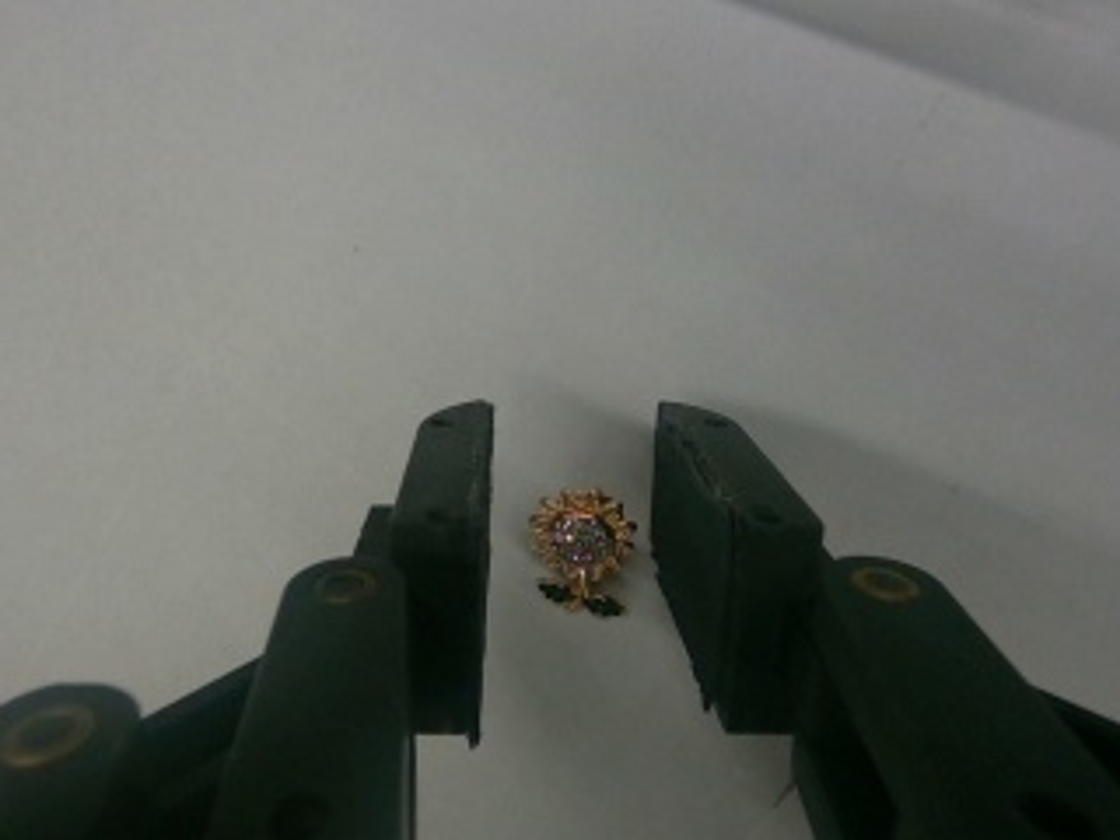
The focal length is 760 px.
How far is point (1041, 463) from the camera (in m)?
0.100
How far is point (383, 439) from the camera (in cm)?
12.9
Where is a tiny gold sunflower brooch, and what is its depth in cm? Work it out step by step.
Location: (579, 544)
Edge pixels: (582, 491), (582, 607)
Span in pixels = 607 - 491 = 116 px
Real span ≈ 1.8 cm
Depth = focal length × real span / span in pixels = 760 × 1.8 / 116 = 11.8 cm
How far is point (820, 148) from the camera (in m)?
0.111
